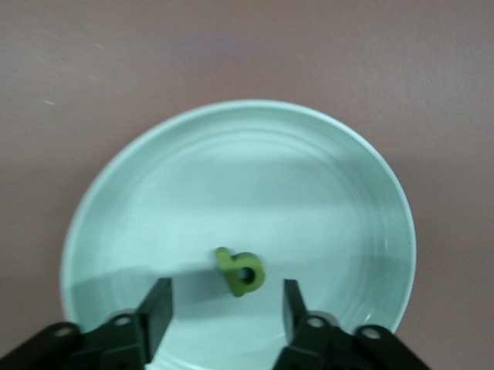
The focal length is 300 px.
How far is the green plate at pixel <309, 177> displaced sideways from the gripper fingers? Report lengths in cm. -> Right: 4.8 cm
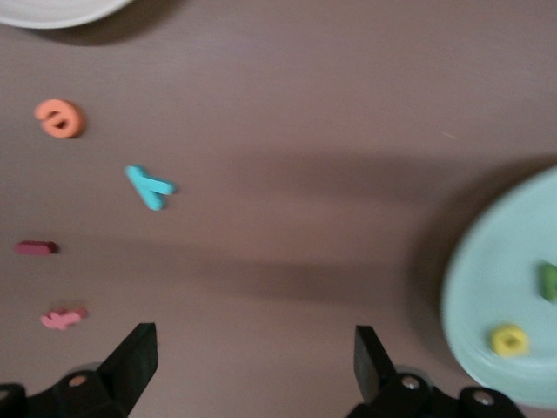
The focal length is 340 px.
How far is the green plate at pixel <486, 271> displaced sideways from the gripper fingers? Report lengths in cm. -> Right: 16.6 cm
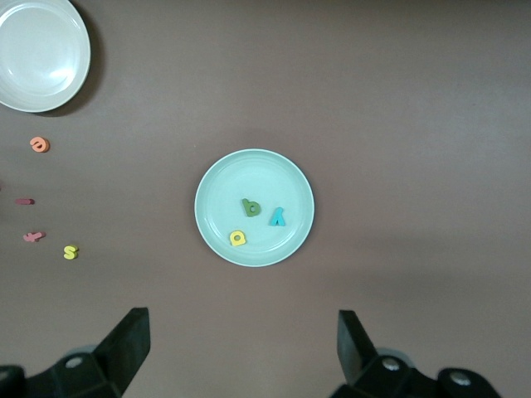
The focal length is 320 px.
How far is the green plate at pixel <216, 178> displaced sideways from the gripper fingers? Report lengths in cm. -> Left: 7.2 cm
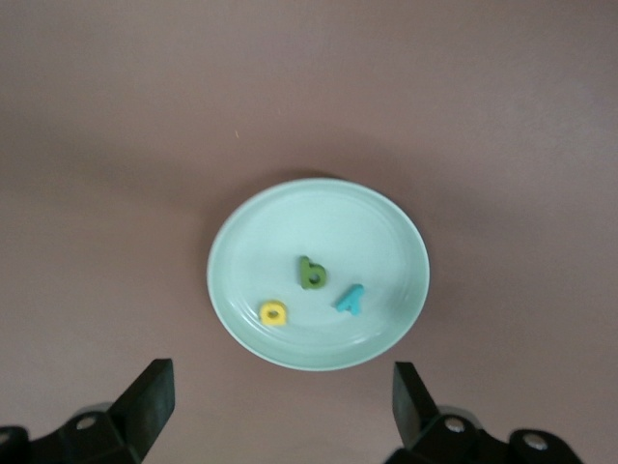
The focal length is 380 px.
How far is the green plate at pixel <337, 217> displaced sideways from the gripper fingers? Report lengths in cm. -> Right: 3.5 cm
